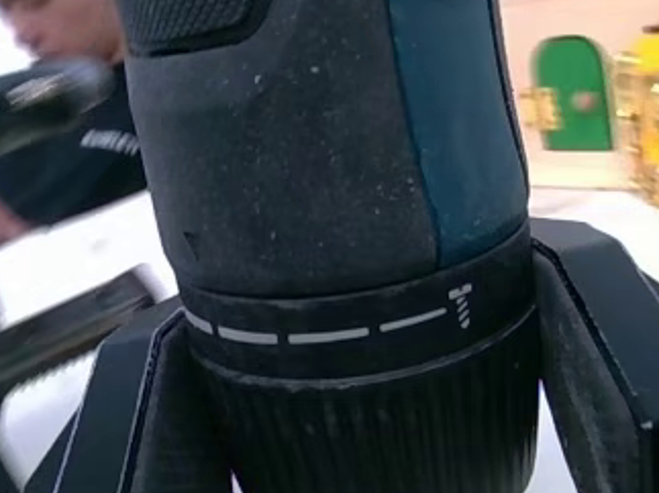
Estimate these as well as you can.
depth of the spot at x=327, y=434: 0.076 meters
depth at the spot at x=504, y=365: 0.080 meters
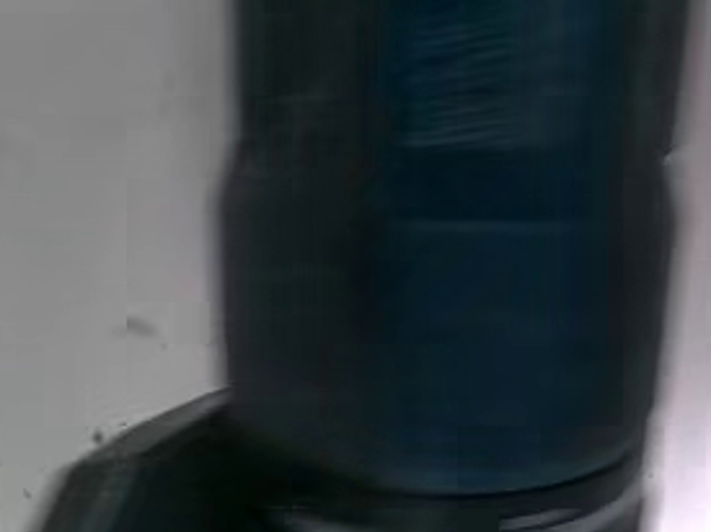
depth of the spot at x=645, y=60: 0.074 meters
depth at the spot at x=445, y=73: 0.068 meters
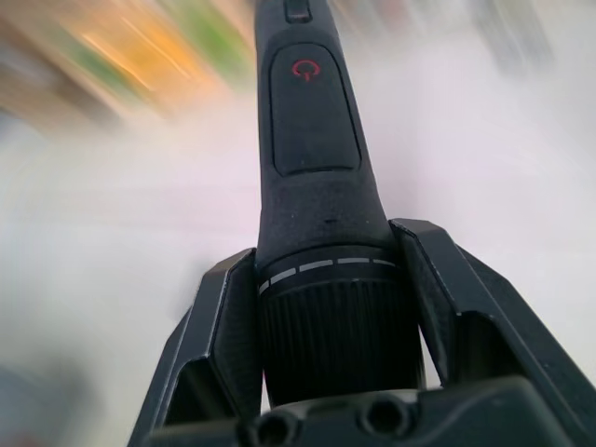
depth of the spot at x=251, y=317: 0.080 meters
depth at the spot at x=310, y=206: 0.085 meters
